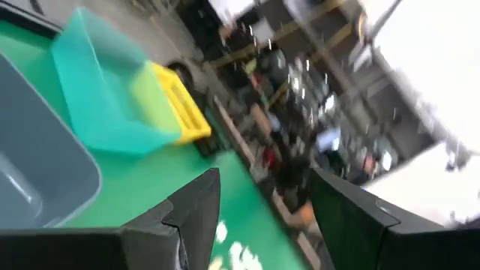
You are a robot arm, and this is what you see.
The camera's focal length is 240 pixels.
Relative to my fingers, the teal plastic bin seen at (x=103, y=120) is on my left.
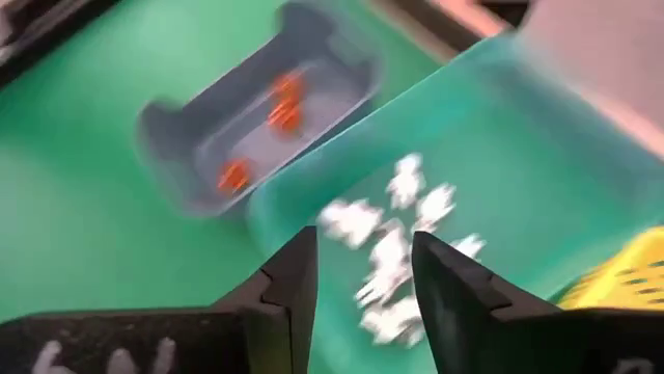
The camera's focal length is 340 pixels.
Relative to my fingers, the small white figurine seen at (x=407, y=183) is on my right.
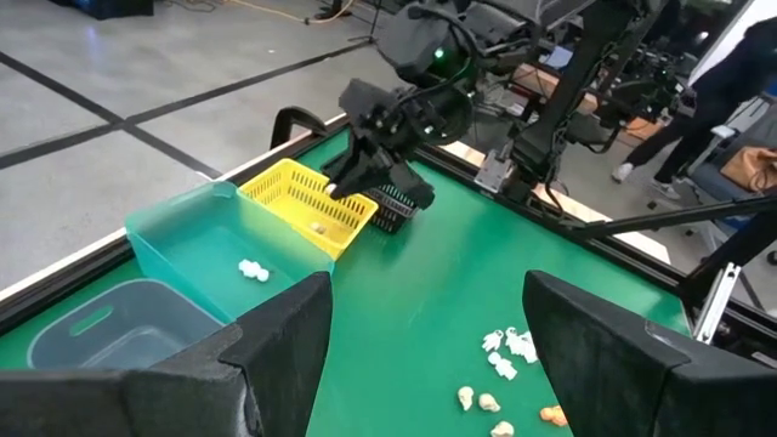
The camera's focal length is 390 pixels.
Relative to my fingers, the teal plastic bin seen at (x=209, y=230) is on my left.
